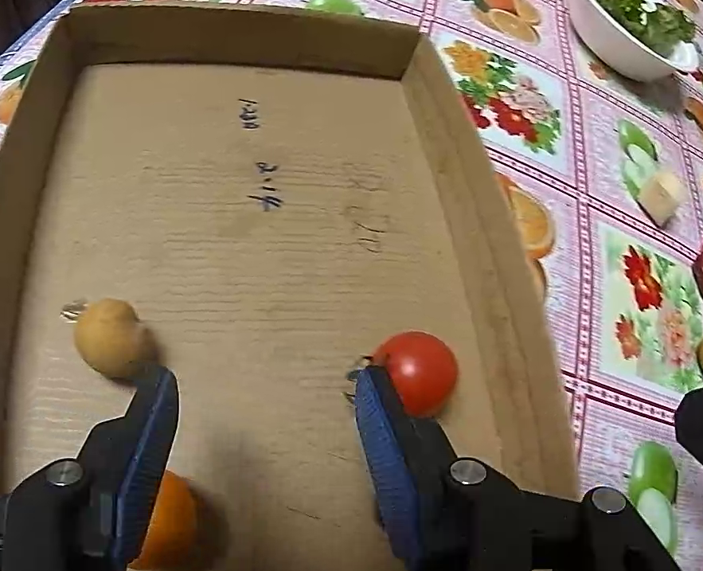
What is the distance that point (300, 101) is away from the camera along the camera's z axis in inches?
9.80

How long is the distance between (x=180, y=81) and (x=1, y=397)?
0.600ft

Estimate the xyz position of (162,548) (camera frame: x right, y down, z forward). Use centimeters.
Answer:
(-5.1, 7.8, 12.1)

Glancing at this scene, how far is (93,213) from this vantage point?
188mm

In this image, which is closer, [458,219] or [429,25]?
[458,219]

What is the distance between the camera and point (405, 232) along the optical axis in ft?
0.742

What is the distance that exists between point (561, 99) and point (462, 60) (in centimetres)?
8.1

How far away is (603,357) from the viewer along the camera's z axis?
0.750 ft

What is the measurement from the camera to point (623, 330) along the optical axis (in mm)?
240

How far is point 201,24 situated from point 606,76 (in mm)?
331

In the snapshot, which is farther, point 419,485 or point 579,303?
point 579,303

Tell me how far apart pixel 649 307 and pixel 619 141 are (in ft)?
0.441

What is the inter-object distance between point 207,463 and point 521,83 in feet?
1.011

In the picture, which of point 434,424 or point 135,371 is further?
point 135,371

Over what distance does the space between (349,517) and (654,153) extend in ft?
1.115

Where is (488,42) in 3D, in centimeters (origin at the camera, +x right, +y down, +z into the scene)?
(11.0, -17.8, 32.8)

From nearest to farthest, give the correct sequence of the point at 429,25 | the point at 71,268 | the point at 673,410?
1. the point at 71,268
2. the point at 673,410
3. the point at 429,25

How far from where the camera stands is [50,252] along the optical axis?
17.5 cm

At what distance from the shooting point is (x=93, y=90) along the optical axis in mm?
219

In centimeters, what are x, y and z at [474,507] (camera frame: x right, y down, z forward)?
(2.2, 3.7, 7.4)

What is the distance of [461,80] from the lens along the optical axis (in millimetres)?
299

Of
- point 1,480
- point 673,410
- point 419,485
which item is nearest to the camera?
point 419,485

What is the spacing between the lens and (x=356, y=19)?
243mm
